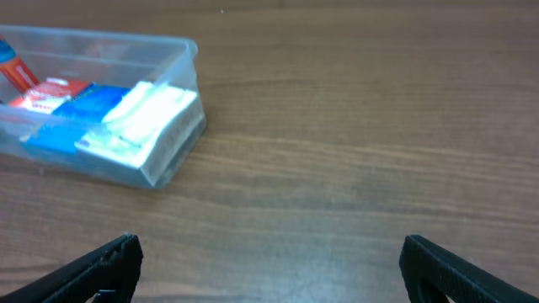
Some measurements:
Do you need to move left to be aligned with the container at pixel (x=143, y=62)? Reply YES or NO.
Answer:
YES
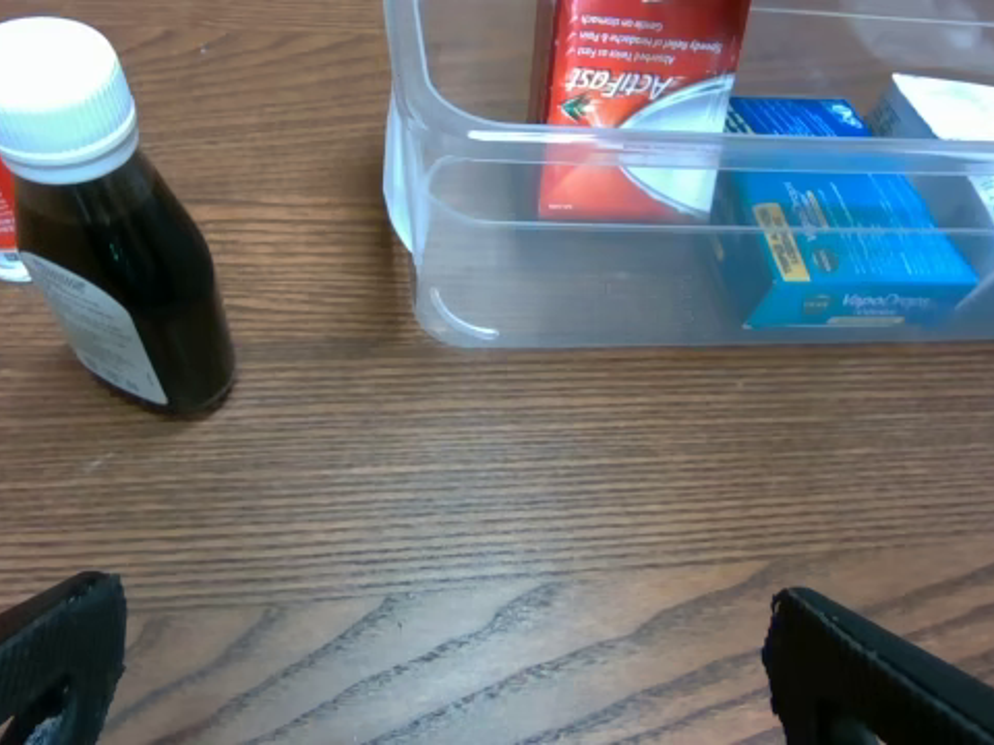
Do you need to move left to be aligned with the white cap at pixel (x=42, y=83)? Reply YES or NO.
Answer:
YES
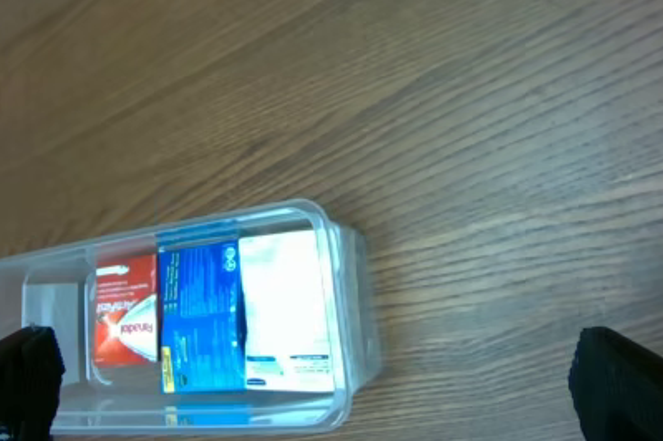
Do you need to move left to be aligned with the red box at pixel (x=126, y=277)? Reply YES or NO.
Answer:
YES
